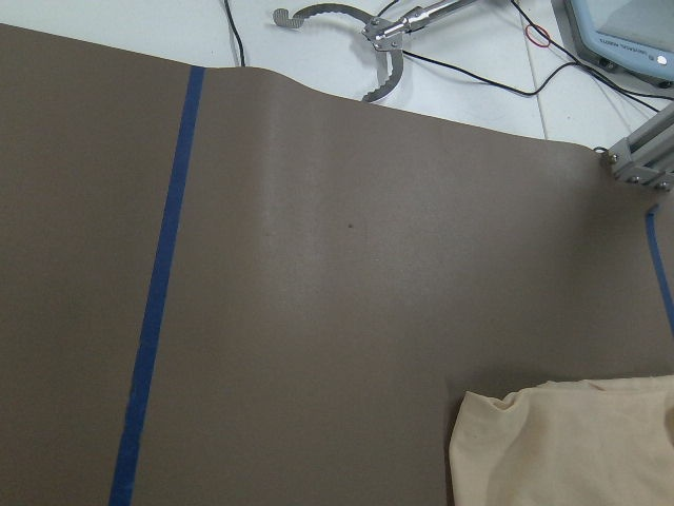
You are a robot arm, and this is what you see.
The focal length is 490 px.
The distance from the camera to the shirt at (569, 448) is 31.6 cm.
In this photo, of pixel (598, 284) and pixel (449, 363), the one closer to the camera is pixel (449, 363).
From the viewpoint of this photo, pixel (551, 157) is 43.4 cm away.
The extra depth of pixel (36, 58) over pixel (133, 363) is 6.0 cm.
